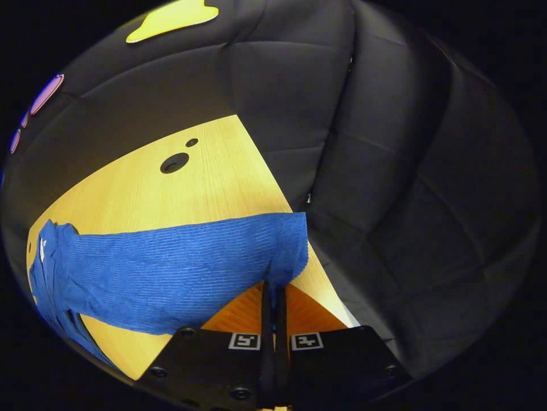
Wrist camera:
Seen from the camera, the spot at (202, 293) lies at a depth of 13 cm.
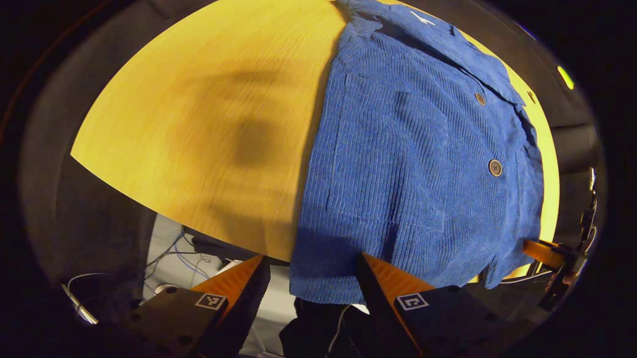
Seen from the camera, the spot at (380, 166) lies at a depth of 14 cm.
